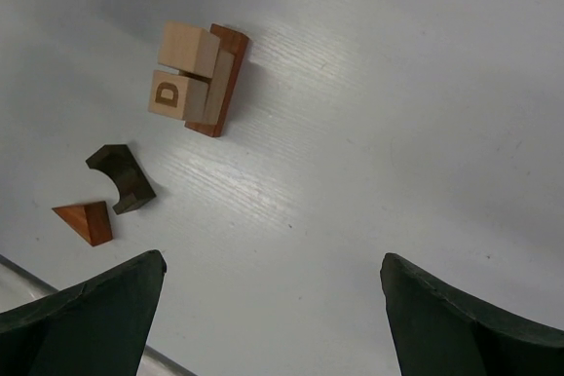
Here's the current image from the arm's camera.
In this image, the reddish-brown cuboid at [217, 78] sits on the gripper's left.
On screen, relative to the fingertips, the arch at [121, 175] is higher.
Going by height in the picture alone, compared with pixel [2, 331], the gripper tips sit higher.
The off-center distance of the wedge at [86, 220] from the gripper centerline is 0.189 metres left.
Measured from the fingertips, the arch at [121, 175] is 0.272 metres away.
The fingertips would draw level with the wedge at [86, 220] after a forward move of 0.148 metres.
